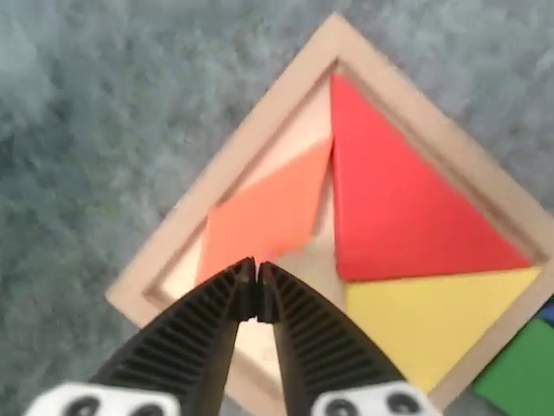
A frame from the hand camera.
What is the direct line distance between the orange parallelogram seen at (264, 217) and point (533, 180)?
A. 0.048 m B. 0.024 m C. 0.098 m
C.
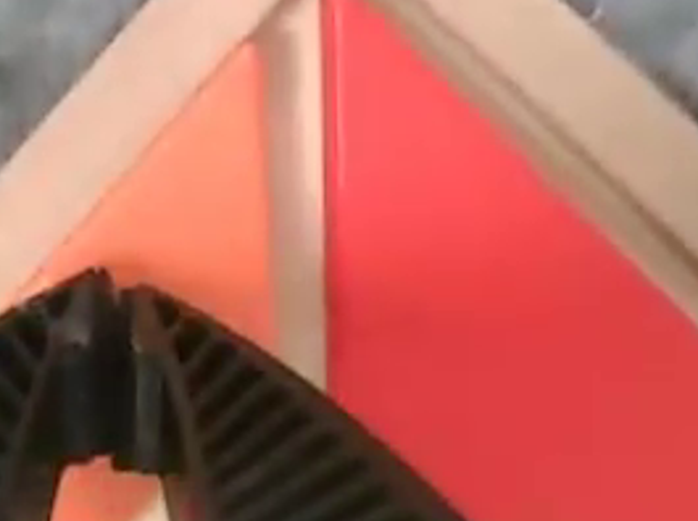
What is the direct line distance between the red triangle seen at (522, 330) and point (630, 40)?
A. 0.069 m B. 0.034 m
B.
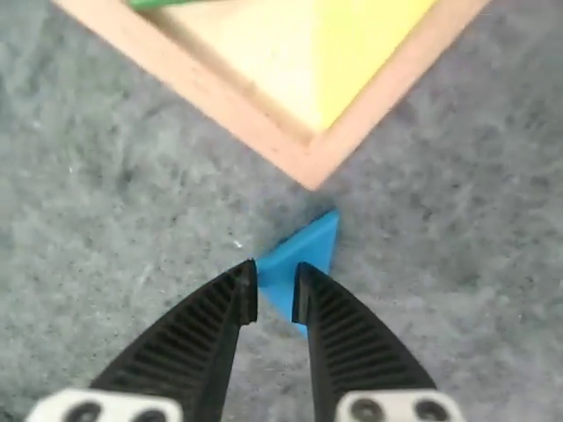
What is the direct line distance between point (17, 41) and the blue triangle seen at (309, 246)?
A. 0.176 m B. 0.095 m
B.
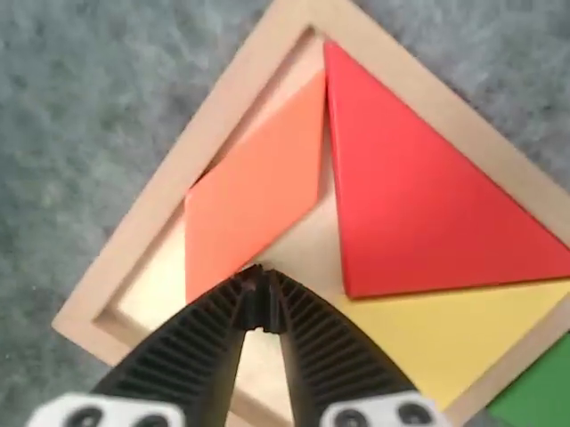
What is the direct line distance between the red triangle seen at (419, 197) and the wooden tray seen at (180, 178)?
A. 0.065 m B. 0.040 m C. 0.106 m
A.
